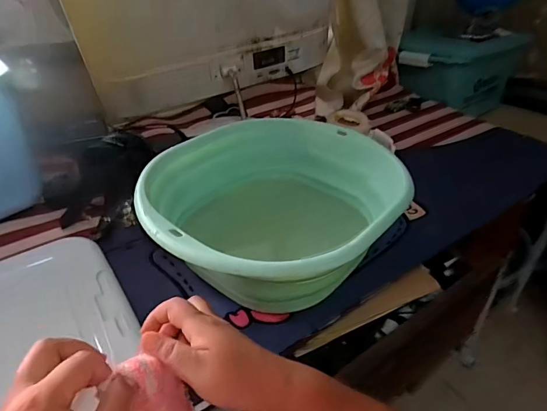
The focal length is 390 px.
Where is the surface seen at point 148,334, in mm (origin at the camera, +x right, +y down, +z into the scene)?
(-105, 108, 324)

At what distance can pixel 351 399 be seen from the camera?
330 millimetres

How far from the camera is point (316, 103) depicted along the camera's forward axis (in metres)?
0.957

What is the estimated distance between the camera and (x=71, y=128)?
77.3cm

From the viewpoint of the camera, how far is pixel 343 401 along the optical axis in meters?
0.327

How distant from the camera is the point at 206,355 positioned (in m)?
0.314

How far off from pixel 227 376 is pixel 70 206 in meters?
0.472

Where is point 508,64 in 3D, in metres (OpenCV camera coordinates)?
(0.628, -0.376, 1.032)

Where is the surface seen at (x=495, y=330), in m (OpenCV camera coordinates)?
(0.715, 0.402, 1.243)

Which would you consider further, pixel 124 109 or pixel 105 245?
pixel 124 109

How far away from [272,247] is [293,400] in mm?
307

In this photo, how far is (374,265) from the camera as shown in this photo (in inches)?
22.49

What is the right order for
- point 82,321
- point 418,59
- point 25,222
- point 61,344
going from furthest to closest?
1. point 418,59
2. point 25,222
3. point 82,321
4. point 61,344

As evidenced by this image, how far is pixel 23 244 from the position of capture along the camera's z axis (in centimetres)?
58.5

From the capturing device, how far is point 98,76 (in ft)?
2.380

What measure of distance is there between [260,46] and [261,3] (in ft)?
0.264

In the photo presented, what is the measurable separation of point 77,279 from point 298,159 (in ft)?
1.148

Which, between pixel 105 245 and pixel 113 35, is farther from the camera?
pixel 113 35

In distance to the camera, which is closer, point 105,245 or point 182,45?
point 105,245

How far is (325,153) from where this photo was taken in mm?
596

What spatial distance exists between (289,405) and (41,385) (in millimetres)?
179

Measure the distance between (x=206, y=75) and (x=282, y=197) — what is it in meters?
0.356

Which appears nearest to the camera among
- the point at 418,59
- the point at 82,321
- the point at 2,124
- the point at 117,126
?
the point at 82,321
